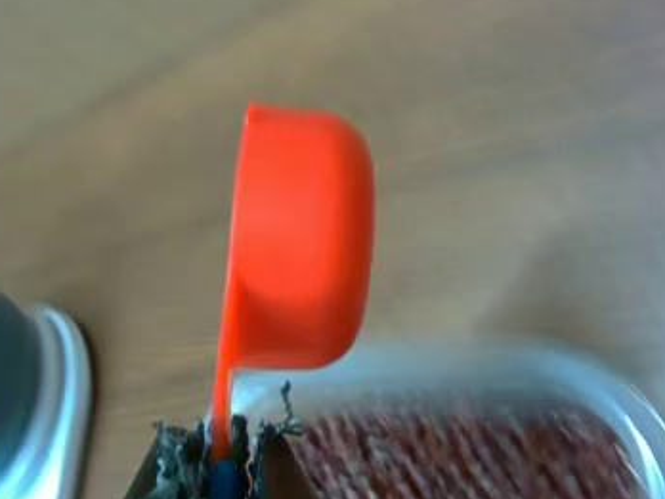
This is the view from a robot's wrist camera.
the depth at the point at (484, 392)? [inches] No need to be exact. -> 9 inches
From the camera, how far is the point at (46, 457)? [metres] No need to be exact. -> 0.38 metres
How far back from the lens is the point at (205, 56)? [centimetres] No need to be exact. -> 47 centimetres
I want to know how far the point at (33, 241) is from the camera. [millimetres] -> 542 millimetres
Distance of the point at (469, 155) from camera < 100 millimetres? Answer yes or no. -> no
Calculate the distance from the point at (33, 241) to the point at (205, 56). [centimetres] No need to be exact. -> 24 centimetres
